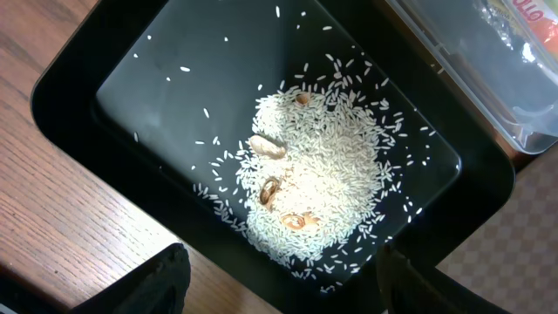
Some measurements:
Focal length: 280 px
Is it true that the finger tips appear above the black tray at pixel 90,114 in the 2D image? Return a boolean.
False
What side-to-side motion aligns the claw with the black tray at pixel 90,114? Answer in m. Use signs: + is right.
-0.135
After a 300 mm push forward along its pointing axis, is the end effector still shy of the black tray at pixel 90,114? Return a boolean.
False
